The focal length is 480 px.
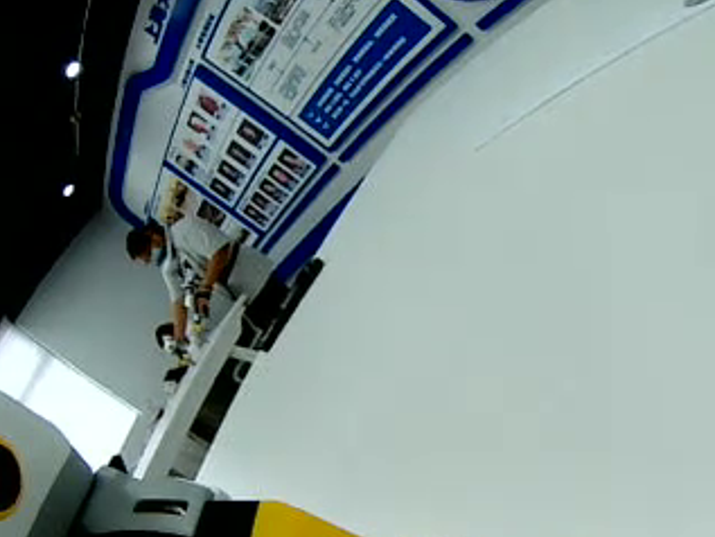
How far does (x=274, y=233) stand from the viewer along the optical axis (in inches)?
149.48

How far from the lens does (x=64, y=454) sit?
14.1cm

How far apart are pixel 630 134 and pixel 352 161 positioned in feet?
9.164

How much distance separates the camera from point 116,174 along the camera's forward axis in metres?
4.038

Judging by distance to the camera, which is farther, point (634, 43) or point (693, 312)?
point (634, 43)

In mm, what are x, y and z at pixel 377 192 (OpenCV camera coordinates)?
(28, -114, 718)

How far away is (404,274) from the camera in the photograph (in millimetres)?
361

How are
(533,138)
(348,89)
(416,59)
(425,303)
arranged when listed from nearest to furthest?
1. (425,303)
2. (533,138)
3. (416,59)
4. (348,89)

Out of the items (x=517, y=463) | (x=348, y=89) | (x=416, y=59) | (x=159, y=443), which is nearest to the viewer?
(x=517, y=463)

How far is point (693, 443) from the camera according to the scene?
0.090 metres

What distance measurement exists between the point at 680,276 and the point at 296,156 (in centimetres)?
309.7

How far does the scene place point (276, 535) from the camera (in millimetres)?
130

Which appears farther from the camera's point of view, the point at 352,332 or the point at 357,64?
the point at 357,64

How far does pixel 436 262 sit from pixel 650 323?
0.647 feet

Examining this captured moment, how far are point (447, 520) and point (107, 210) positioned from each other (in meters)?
5.169

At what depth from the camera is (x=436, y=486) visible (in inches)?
6.53

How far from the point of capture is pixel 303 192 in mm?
3317

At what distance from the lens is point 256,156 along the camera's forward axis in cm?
322.3

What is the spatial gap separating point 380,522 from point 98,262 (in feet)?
16.096

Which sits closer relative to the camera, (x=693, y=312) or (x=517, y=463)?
(x=693, y=312)

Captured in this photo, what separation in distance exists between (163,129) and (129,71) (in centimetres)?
55.9

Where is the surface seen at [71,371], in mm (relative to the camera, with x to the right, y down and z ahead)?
(-2755, 811, 3881)

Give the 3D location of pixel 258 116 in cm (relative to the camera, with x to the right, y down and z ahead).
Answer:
(-65.4, -98.6, 293.2)
